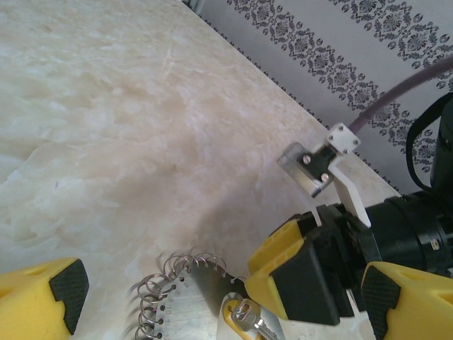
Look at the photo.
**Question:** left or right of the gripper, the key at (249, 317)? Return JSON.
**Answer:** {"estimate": "right"}

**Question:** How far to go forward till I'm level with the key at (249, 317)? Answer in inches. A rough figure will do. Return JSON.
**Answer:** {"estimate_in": 4}

